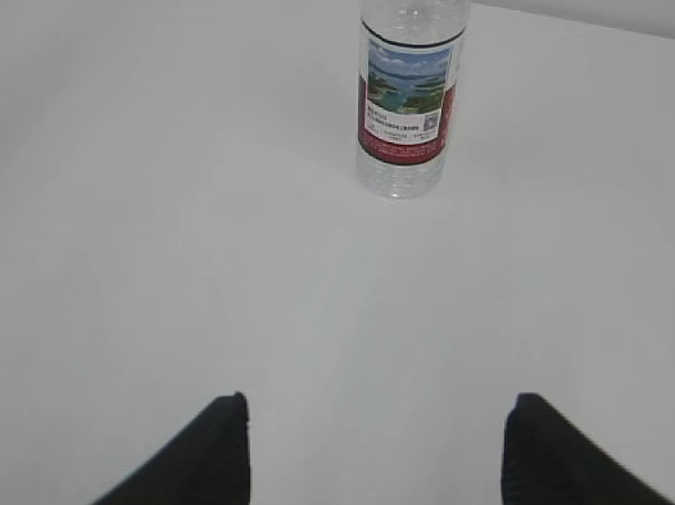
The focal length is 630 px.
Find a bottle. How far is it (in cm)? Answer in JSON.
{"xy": [411, 37], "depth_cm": 35.1}
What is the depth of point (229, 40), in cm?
54.0
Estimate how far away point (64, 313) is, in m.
0.377
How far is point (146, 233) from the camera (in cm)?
41.5
